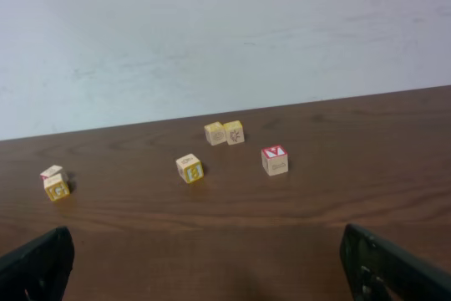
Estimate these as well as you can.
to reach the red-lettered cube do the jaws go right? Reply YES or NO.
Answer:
YES
